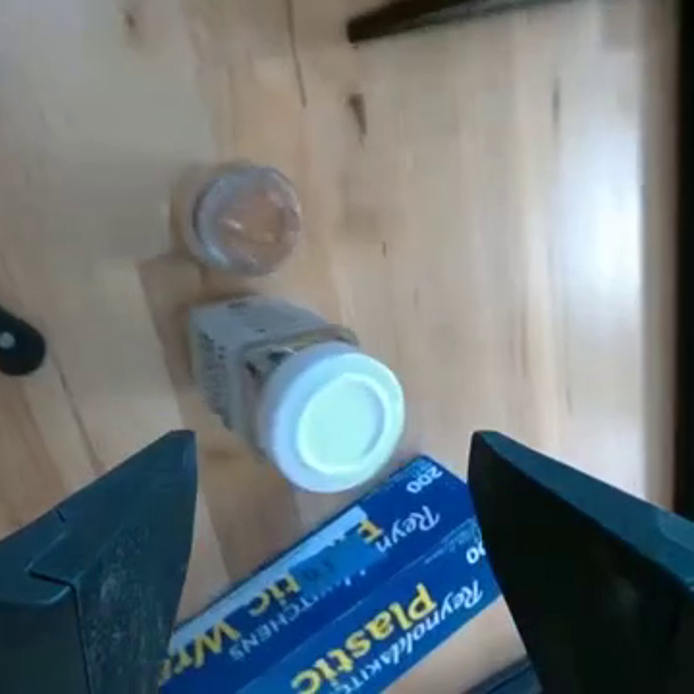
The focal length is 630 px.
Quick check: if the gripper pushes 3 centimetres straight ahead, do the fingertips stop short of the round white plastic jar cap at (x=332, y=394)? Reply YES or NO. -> YES
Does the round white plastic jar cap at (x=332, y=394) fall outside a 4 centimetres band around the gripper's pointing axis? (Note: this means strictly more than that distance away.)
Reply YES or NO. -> NO
